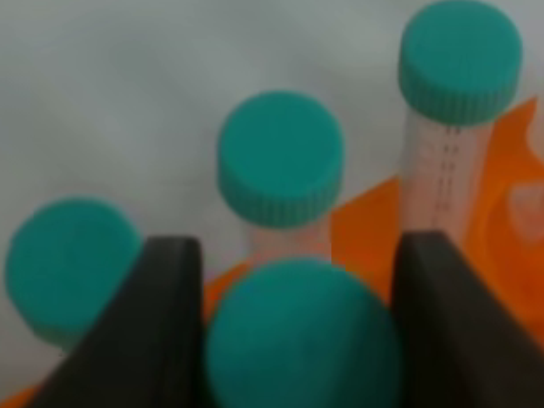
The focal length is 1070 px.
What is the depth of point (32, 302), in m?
0.16
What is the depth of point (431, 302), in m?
0.10
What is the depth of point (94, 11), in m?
0.33
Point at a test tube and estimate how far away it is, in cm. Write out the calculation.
Pixel: (300, 353)
Edge pixels: (204, 363), (399, 363)
Apparent size = 399 - 204 = 195 px
Physical size ~ 1.9 cm
Depth = focal length * physical size / apparent size = 1070 * 1.9 / 195 = 10.4 cm
